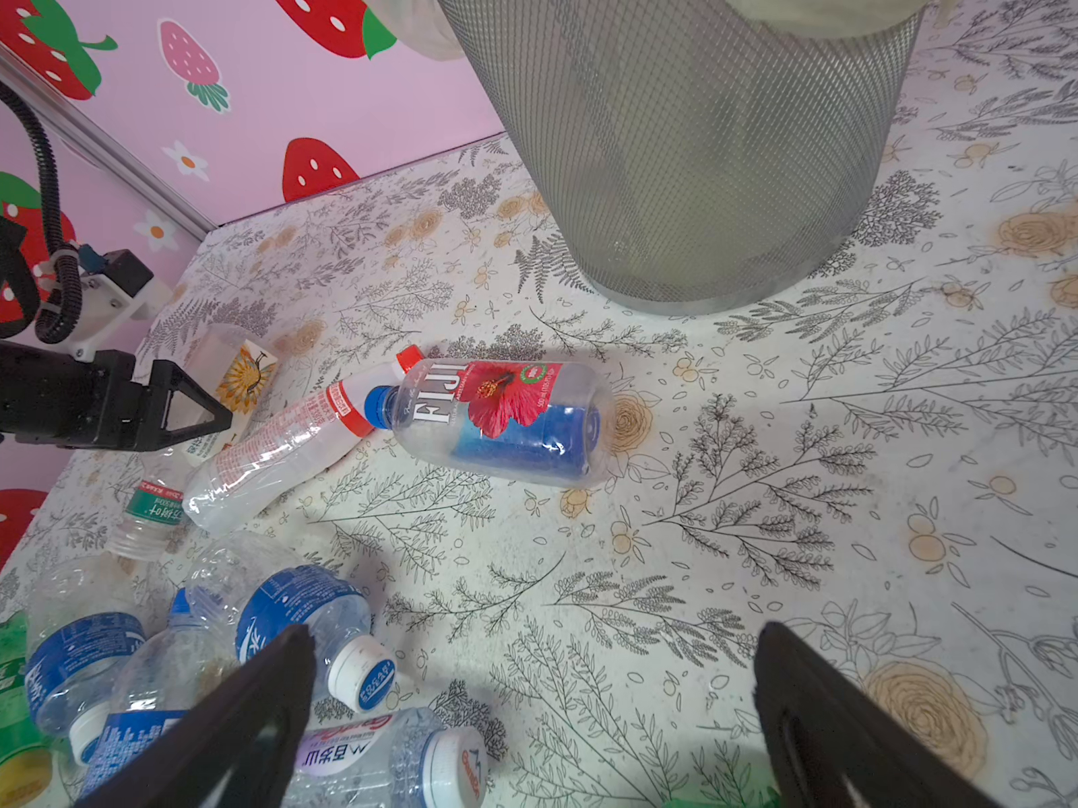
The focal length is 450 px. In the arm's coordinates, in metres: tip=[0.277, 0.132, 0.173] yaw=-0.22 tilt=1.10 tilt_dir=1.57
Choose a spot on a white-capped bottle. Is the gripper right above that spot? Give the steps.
White-capped bottle: pixel (243, 613)
Going straight down, the gripper lands at: (667, 693)
Offset right in the image ≈ -0.228 m
Offset up in the image ≈ 0.036 m
Image right, in the arm's axes = (cos(yaw), sin(yaw)) = (cos(-0.22), sin(-0.22)) = (0.976, -0.218)
Image up, in the arm's axes = (-sin(yaw), cos(yaw)) = (0.218, 0.976)
Move = offset right × image right + offset up × image up = -0.228 × (0.976, -0.218) + 0.036 × (0.218, 0.976) = (-0.215, 0.085) m
Target = tip + move = (0.277, 0.132) + (-0.215, 0.085) = (0.062, 0.217) m
Distance to move = √((-0.215)² + 0.085²) = 0.231 m
Lined up (within 0.02 m)? 0.231 ≥ 0.02, so no
